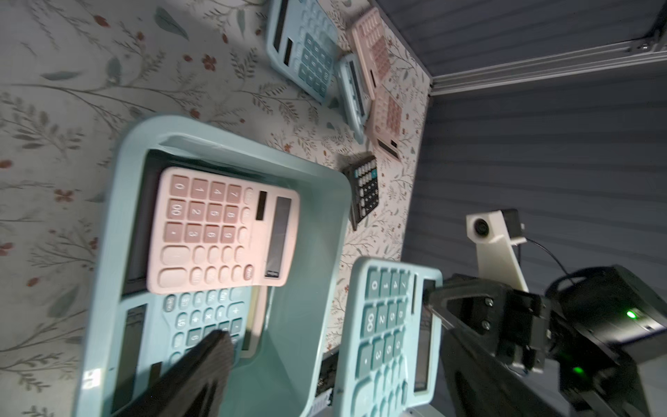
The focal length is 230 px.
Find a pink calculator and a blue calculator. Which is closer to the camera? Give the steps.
Pink calculator: at (225, 222), depth ≈ 25.5 cm
Blue calculator: at (353, 99), depth ≈ 35.8 cm
Comparison: 25.5 < 35.8
Closer: pink calculator
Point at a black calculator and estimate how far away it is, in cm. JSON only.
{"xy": [362, 172], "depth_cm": 49.5}
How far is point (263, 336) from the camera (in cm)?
34.2
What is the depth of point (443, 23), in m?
0.529
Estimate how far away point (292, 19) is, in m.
0.320
